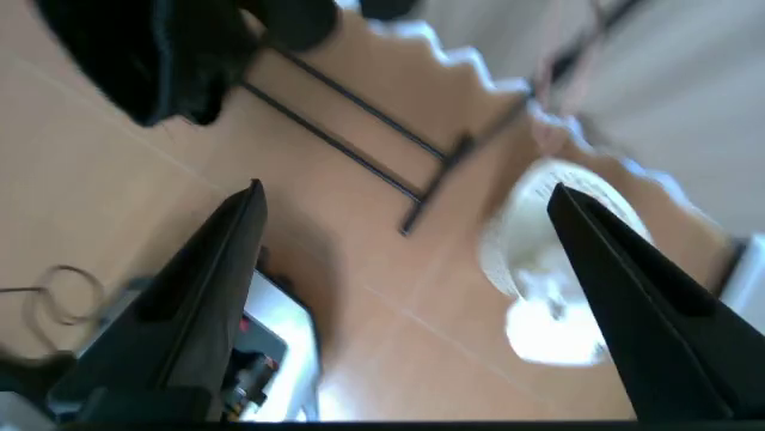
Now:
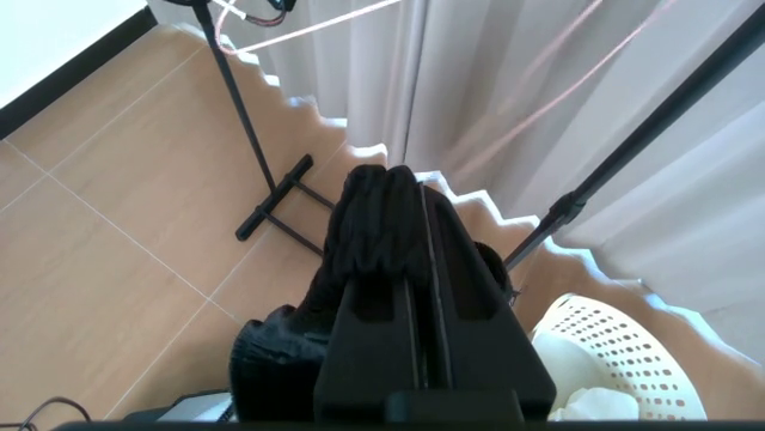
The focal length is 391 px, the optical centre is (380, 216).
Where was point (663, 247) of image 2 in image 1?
[655, 112]
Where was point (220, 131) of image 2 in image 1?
out of view
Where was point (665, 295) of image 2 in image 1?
[642, 161]
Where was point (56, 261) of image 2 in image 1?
[20, 136]
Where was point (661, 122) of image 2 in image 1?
out of view
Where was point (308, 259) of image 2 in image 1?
[287, 128]
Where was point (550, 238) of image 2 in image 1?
[540, 103]
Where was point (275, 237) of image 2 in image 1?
[252, 107]
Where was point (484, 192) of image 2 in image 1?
[475, 50]
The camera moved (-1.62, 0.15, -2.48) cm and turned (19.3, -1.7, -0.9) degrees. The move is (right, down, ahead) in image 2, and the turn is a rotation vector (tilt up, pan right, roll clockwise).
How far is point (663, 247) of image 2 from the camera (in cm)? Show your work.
Match in image 1: (655, 112)
Lens distortion: small
Corrected for the turn = (655, 112) rotated by (-19.3, 1.7, 0.9) degrees = (665, 250)
Shift in y = 250 - 247 = 3 px, too small to triangulate
Depth: about 105.3 cm
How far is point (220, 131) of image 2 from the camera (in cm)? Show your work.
Match in image 1: out of view, so can't triangulate
Depth: about 154.8 cm
